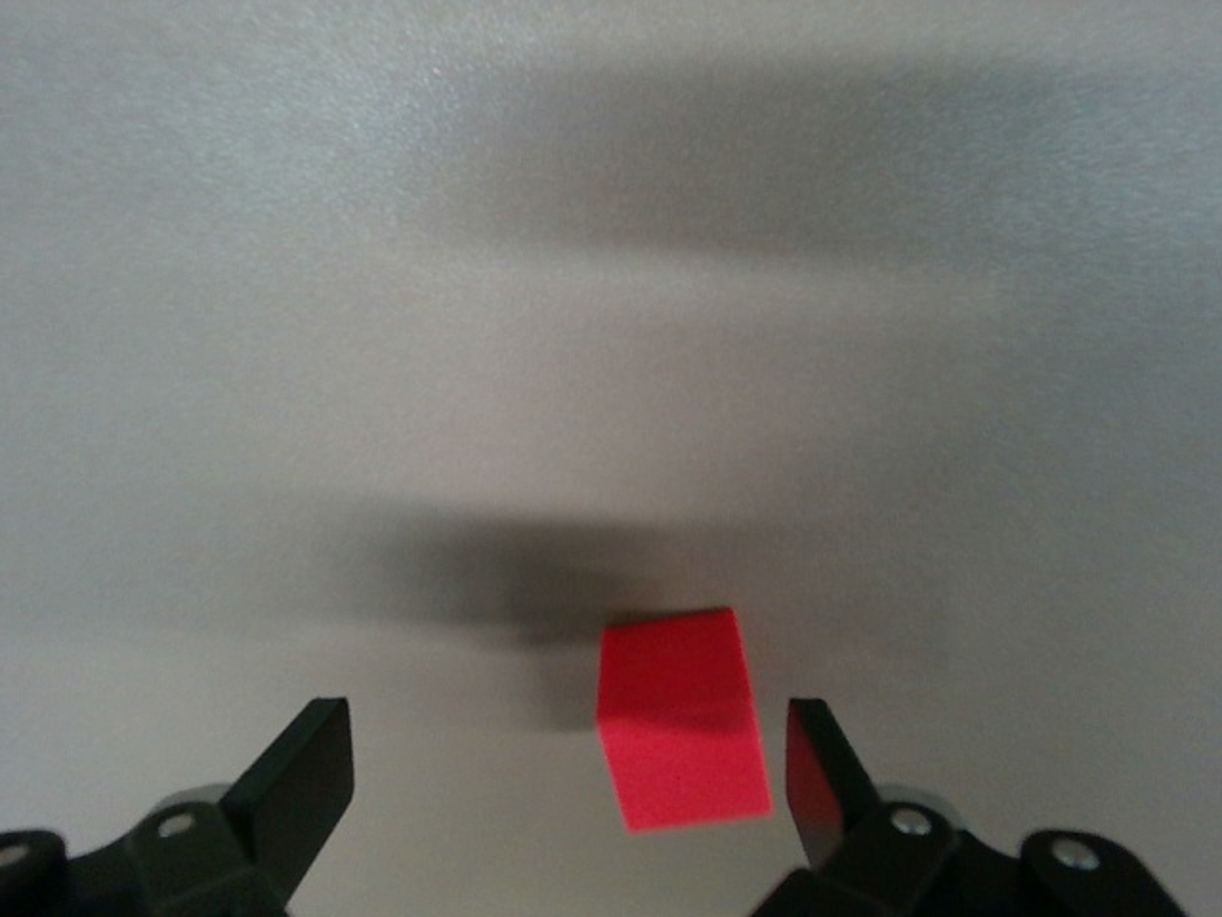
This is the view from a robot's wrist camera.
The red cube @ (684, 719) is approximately 3.3 cm in width.
